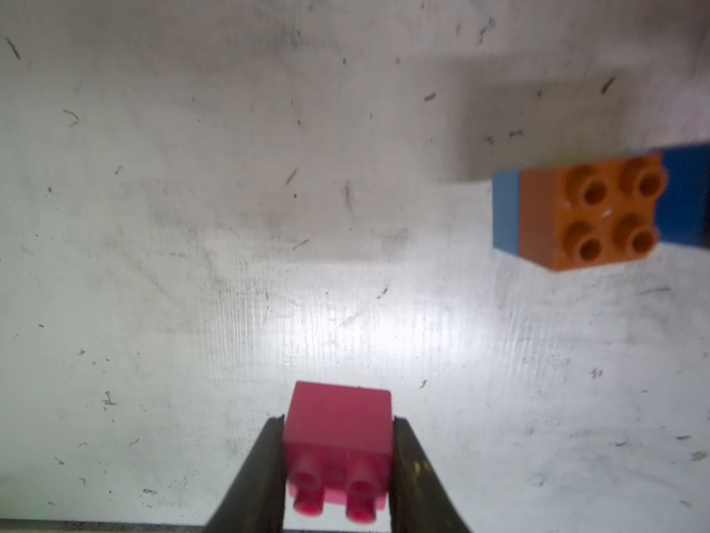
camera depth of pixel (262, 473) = 6.9 centimetres
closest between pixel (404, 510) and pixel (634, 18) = pixel (404, 510)
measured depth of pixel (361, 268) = 18.3 centimetres
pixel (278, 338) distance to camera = 19.3 centimetres
